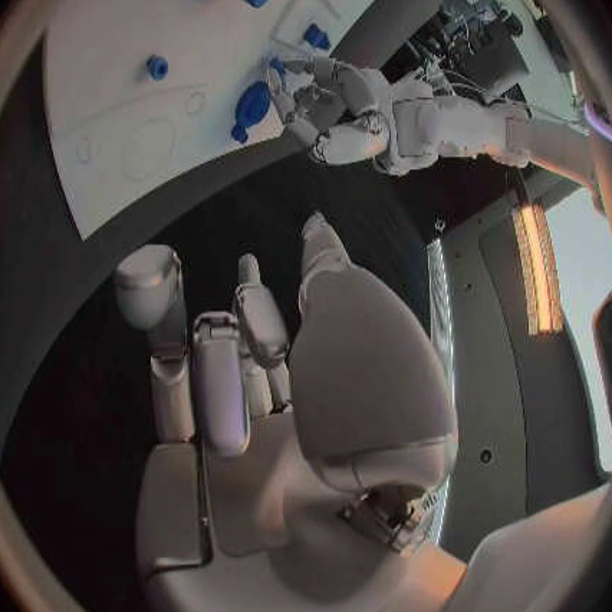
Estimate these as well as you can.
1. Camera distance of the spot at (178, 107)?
12.5cm
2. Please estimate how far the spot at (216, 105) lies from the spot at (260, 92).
6.7cm
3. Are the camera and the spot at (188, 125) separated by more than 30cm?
nope
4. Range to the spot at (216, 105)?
16.5cm
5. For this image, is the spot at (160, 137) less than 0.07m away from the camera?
nope
